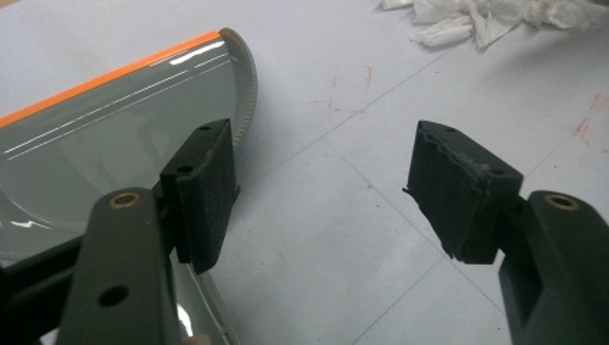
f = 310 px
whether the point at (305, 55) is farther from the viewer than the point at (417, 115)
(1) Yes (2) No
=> (1) Yes
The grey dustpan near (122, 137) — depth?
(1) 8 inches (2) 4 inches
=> (1) 8 inches
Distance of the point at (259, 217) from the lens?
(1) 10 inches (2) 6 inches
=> (2) 6 inches
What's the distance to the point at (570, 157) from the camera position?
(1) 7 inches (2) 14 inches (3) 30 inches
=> (1) 7 inches
